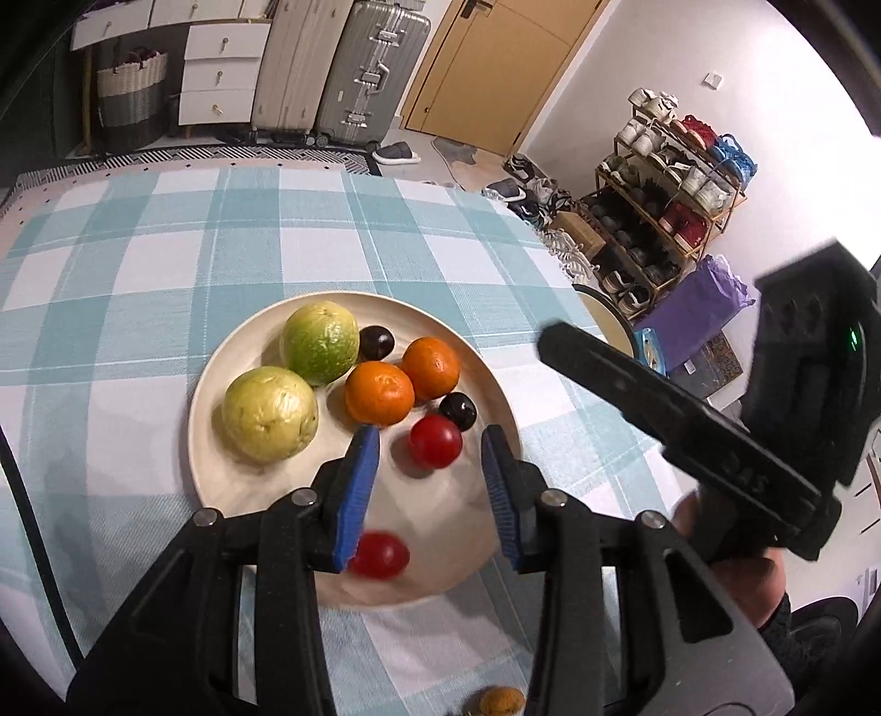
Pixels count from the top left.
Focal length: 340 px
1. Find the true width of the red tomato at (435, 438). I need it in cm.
3.5 cm
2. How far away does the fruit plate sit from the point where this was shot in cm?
21.3 cm
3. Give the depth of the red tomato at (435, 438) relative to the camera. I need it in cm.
21.2 cm
